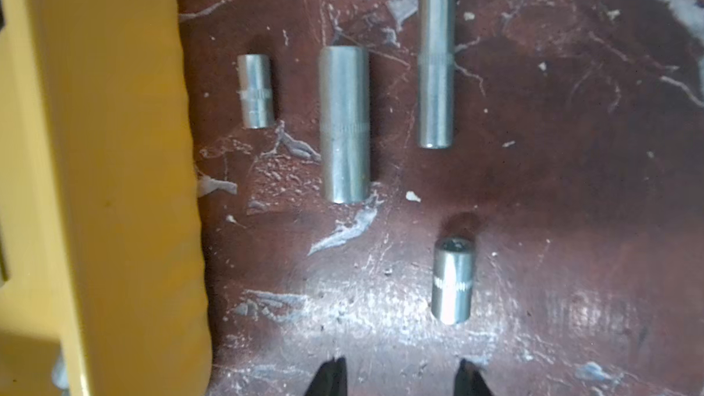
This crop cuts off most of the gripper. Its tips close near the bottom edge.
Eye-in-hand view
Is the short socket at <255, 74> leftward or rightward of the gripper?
left
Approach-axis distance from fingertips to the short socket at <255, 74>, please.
0.073 metres
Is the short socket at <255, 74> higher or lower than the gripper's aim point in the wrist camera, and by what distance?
up by 0.051 metres
